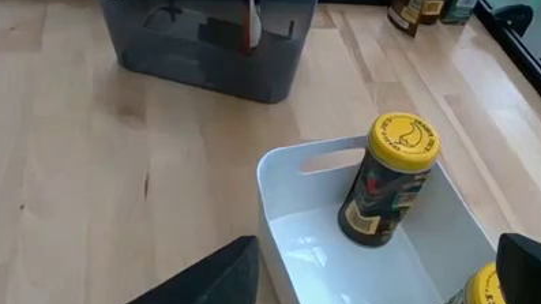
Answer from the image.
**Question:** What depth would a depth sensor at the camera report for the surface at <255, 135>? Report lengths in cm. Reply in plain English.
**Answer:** About 43.5 cm from the camera.

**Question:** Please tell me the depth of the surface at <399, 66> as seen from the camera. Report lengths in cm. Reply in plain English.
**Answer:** 54.2 cm.

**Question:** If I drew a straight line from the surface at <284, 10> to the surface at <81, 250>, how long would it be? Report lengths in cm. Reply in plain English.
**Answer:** ~34.4 cm

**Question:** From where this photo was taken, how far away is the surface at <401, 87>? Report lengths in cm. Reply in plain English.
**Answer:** The surface at <401, 87> sits about 51.3 cm away.

